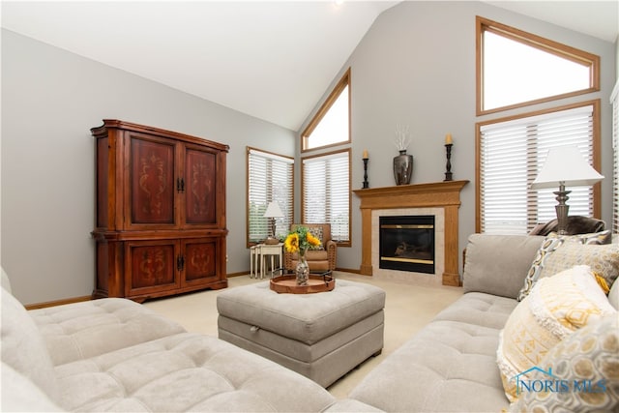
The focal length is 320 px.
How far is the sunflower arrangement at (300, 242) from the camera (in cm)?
228.7
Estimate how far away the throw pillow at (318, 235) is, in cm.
535.2
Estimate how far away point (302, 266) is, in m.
2.238
